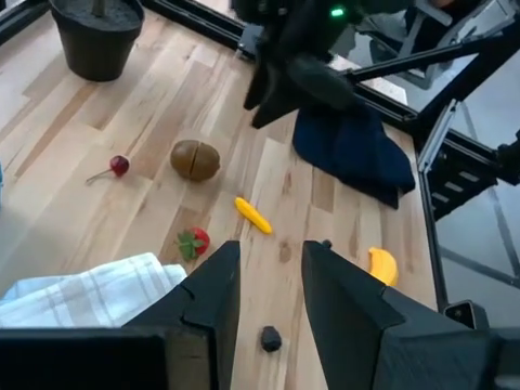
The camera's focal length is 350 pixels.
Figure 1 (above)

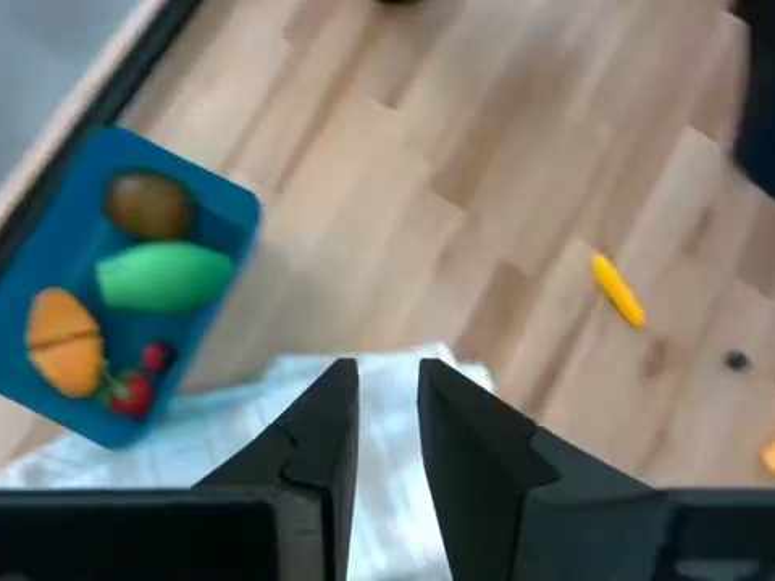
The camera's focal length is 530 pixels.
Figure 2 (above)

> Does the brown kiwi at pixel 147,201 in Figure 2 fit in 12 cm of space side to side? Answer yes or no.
yes
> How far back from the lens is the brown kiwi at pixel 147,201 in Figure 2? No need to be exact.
Its depth is about 36 cm.
